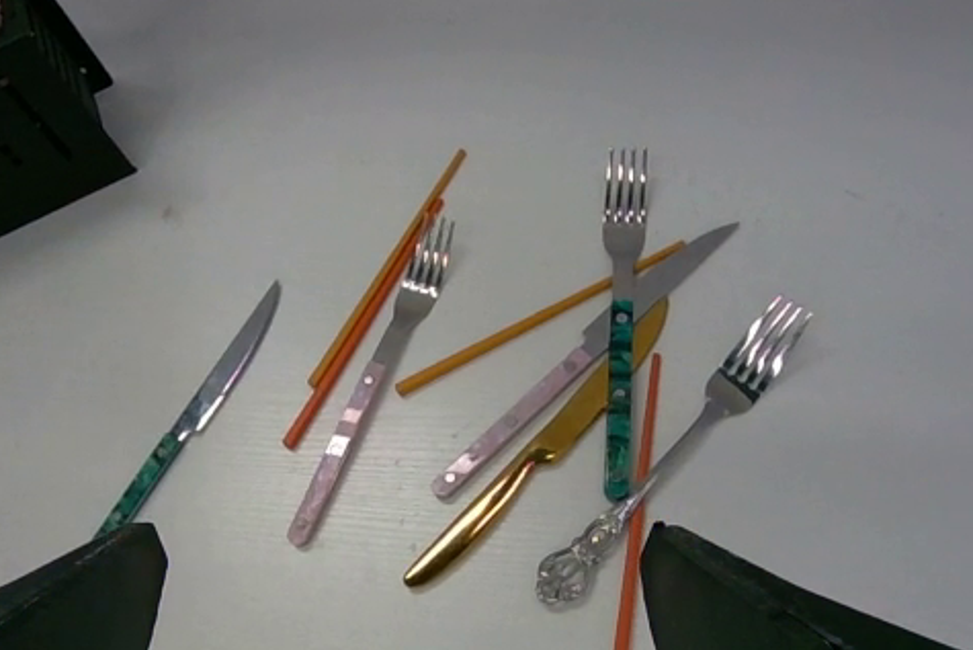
left or right of the gripper, the orange stick at (656, 361)?

Right.

How much lateral travel brings the tool tip in line with the silver fork at (756, 359)?

18.9 cm to the right.

How much further along its pointing direction must the tool tip go to reach the level of the orange stick at (656, 361)?

23.4 cm.

